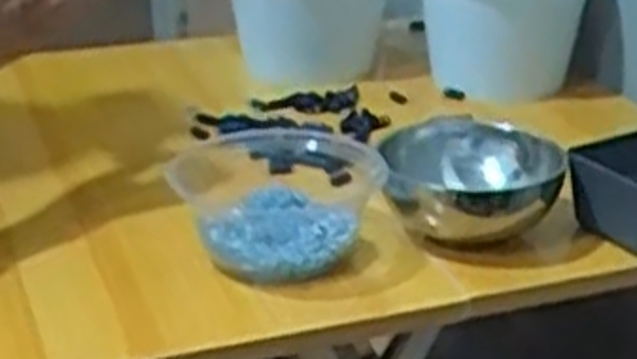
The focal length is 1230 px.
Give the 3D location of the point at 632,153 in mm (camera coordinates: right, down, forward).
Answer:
(223, -18, 864)

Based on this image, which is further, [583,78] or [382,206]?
[583,78]

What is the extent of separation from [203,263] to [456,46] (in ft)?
1.17

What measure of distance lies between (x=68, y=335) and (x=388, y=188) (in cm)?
22.6

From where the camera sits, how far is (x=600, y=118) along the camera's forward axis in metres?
1.14

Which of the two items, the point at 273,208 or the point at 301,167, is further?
the point at 301,167

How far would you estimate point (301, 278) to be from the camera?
76.8 cm

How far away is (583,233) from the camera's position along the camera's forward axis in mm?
822

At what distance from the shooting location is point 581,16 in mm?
1092

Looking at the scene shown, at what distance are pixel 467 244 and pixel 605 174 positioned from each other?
4.03 inches

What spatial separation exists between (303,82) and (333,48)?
0.04m

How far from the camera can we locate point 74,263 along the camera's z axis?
2.684 feet

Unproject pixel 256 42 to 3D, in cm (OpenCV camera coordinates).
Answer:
(-5.5, -12.1, 110.0)

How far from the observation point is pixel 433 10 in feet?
3.53

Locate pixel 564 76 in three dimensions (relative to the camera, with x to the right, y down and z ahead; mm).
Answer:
(225, -95, 1118)

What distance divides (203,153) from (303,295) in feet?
0.48

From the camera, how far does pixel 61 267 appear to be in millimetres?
809

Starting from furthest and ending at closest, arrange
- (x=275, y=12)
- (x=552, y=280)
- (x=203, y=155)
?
(x=275, y=12), (x=203, y=155), (x=552, y=280)

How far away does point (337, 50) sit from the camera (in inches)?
44.34

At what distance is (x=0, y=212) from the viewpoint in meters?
0.92

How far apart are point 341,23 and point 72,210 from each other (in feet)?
1.14

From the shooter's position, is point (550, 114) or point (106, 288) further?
point (550, 114)

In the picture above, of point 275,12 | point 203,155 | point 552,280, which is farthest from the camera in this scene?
point 275,12
